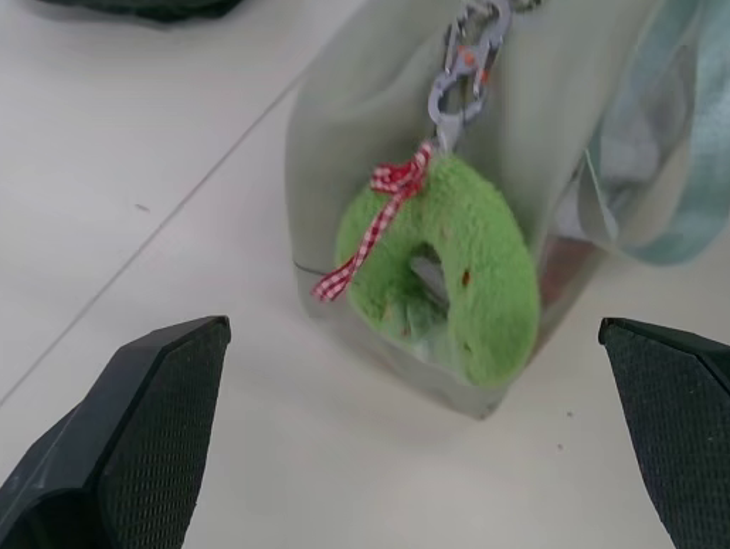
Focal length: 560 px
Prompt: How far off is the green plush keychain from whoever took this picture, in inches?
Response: Approx. 5.5 in.

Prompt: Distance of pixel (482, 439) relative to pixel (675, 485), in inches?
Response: Approx. 6.4 in.

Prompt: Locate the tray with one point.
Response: I can't see the tray here.

